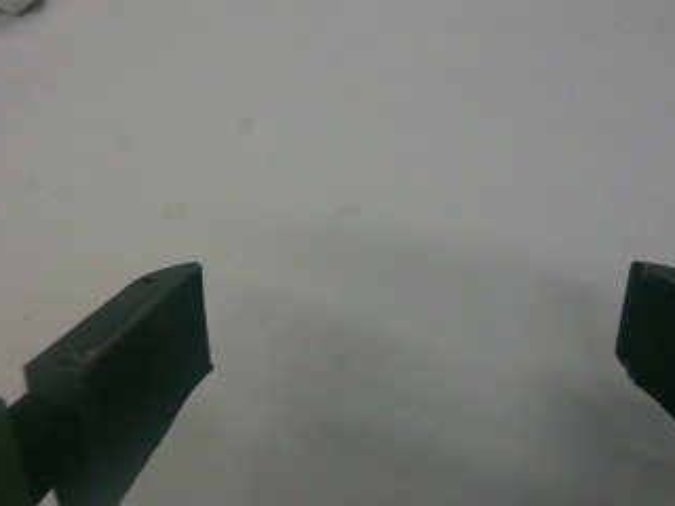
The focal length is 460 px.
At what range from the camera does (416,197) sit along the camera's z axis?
146 mm

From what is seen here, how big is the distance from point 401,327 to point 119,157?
12.7 cm

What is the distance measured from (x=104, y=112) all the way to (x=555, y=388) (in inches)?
7.71

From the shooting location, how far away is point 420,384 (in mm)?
114

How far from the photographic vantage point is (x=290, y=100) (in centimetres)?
18.3

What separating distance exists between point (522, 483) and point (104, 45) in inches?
9.91

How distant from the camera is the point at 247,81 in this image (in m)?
0.194

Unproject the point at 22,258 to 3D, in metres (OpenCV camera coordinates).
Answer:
(-0.103, 0.002, 0.157)

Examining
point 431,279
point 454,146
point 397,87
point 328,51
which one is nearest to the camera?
point 431,279

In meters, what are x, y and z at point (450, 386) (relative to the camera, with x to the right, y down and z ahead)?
(0.028, 0.033, 0.112)

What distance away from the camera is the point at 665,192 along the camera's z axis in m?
0.133

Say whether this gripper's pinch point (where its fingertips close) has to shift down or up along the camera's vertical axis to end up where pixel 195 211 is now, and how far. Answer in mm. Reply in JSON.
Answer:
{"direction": "up", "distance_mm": 20}

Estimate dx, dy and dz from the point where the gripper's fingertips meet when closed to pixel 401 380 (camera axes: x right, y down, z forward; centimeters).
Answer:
(0.0, 2.6, 0.4)

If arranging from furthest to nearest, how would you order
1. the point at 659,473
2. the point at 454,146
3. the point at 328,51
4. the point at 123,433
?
1. the point at 328,51
2. the point at 454,146
3. the point at 659,473
4. the point at 123,433

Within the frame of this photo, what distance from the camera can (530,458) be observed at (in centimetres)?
10.1

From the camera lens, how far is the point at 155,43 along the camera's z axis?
223 mm

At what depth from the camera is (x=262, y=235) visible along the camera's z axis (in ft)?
0.483

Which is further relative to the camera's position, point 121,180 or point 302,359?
point 121,180

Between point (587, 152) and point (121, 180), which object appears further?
point (121, 180)

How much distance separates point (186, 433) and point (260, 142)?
102mm

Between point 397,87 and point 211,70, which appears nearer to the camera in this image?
point 397,87

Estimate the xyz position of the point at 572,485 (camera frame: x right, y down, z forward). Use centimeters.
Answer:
(5.2, 5.1, 9.7)

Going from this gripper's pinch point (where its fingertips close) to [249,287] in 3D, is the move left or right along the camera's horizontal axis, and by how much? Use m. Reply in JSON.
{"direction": "left", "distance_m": 0.042}

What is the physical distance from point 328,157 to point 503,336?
0.085 m

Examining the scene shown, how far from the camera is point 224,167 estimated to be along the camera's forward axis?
167 millimetres

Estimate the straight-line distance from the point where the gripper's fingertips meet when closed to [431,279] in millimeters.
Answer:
21
